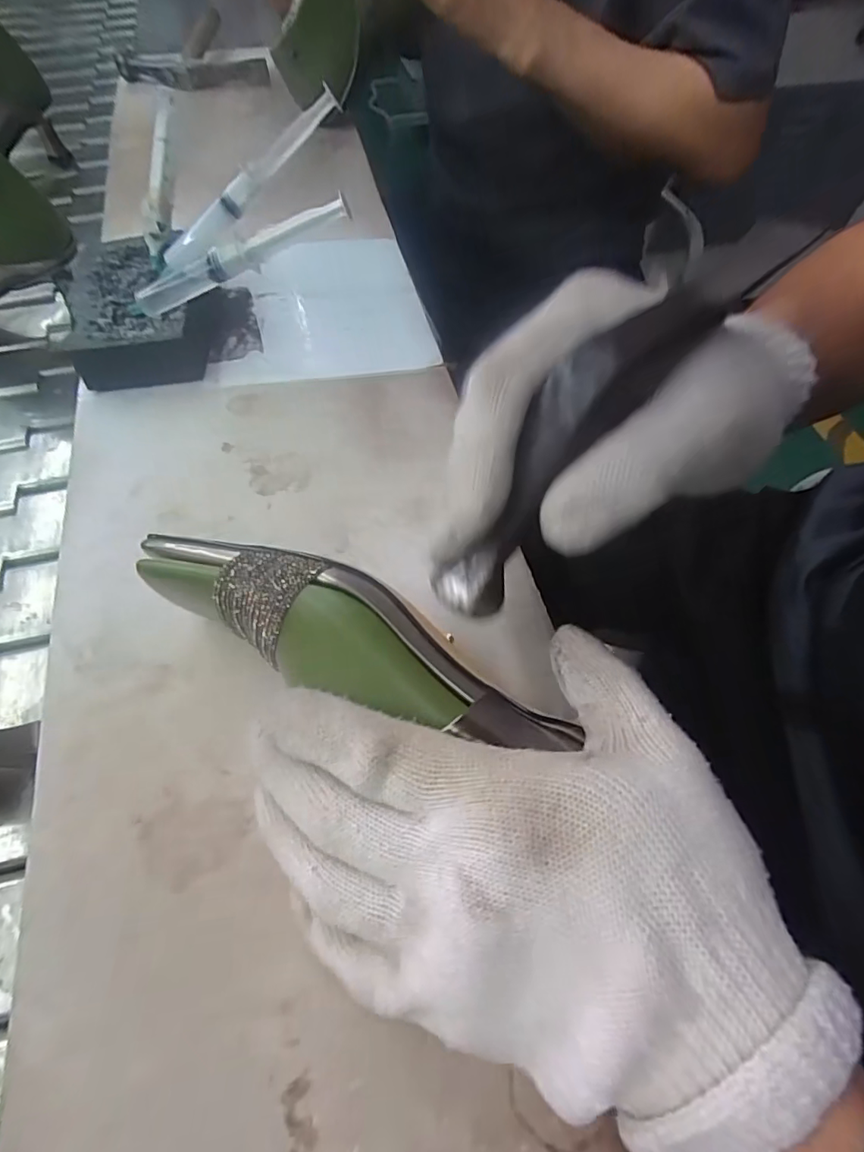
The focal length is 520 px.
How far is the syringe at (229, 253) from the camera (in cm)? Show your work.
Edges: (137, 308), (345, 202)
Real span ≈ 14.6 cm
Span in the image = √((345 − 137)² + (308 − 202)²) = 233 px
Depth = focal length × real span / span in the image = 520 × 14.6 / 233 = 32.6 cm
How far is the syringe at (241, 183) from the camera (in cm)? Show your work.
Edges: (333, 94), (163, 277)
Real span ≈ 15.8 cm
Span in the image = √((333 − 163)² + (277 − 94)²) = 250 px
Depth = focal length × real span / span in the image = 520 × 15.8 / 250 = 32.9 cm
